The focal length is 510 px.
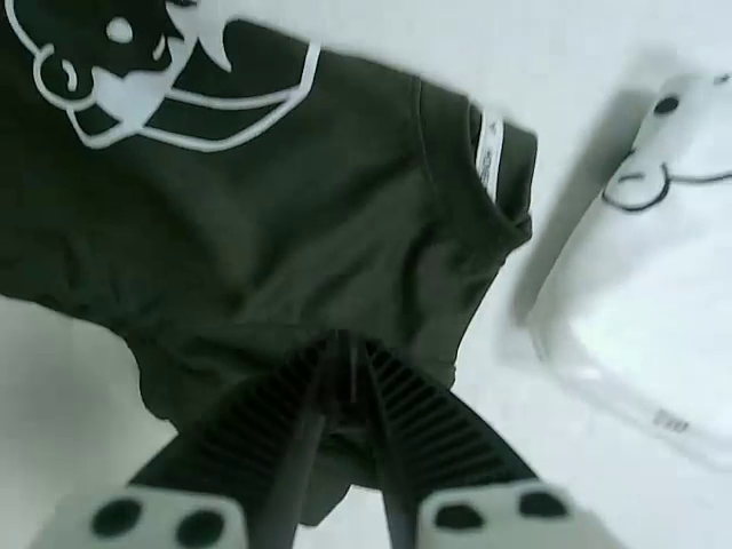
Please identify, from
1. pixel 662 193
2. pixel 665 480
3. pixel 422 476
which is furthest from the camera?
pixel 665 480

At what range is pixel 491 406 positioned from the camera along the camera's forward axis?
0.26 meters

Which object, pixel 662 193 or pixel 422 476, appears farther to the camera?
pixel 662 193

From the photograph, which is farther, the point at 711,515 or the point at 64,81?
the point at 711,515

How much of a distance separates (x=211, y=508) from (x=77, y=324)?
208 millimetres

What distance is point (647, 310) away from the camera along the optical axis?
8.55 inches

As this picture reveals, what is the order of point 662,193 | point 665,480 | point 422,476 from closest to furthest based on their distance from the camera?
point 422,476 < point 662,193 < point 665,480

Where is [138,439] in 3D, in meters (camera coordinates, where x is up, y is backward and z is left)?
(-0.081, -0.253, 0.117)

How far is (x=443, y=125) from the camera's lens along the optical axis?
0.22m

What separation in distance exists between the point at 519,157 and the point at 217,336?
15.8 cm

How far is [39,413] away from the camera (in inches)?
9.82

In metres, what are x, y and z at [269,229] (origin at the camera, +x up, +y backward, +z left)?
(0.020, -0.230, 0.049)

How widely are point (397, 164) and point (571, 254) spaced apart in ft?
0.28

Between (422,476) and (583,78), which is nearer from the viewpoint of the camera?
(422,476)

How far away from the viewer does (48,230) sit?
227 mm

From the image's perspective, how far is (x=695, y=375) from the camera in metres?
0.22

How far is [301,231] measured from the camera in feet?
0.76

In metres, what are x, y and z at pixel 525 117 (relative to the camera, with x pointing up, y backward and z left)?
(0.070, -0.231, -0.066)

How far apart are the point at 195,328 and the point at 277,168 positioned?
8.1cm

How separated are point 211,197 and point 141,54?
0.07 meters

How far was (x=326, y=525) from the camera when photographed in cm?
26.4

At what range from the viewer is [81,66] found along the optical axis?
22.0 centimetres

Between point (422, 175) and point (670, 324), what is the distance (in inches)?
4.84
